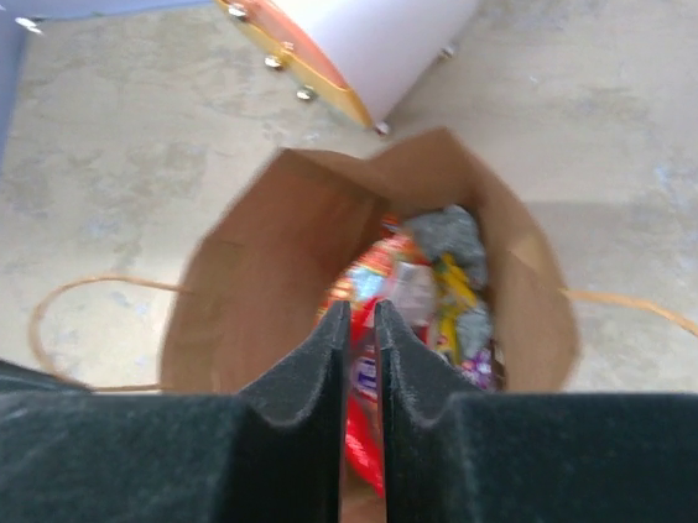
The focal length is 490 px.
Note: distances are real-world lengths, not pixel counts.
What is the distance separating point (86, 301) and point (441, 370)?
72.7 cm

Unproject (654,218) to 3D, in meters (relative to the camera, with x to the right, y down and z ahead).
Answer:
(0.314, -0.044, 0.485)

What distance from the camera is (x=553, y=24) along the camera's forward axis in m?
0.548

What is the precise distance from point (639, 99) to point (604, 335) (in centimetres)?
25.7

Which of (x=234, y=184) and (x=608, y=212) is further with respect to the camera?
(x=234, y=184)

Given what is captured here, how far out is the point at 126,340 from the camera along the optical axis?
66.9 cm

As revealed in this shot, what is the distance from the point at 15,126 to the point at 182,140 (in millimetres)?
337

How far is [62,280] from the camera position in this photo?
0.722 m

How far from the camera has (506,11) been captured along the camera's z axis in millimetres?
568

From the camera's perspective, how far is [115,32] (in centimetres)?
76.7

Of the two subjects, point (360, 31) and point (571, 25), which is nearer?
point (360, 31)

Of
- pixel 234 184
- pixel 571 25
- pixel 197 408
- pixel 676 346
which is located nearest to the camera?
pixel 197 408

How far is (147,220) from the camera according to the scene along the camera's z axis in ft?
2.258

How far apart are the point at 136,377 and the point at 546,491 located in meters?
0.705

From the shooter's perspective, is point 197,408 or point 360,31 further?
point 360,31

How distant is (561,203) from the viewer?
1.693ft

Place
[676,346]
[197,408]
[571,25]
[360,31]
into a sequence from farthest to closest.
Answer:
1. [571,25]
2. [676,346]
3. [360,31]
4. [197,408]

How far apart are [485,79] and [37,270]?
0.693m

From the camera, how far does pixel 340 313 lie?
0.423ft

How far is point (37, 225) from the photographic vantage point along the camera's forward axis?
2.477ft

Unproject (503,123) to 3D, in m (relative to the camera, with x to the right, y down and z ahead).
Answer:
(0.177, -0.159, 0.550)

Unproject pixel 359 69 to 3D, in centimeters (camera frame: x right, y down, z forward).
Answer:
(0.9, -16.5, 41.7)

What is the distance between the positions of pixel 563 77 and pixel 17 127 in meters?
0.829
